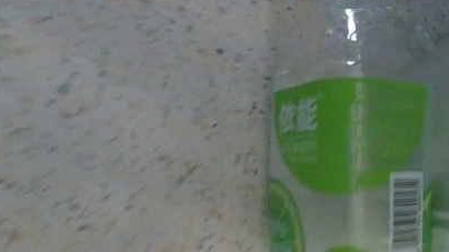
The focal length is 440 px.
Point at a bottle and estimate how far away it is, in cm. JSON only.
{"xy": [351, 96], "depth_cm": 15.2}
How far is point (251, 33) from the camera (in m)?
0.191
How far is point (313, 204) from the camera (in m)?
0.157
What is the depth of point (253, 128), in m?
0.192
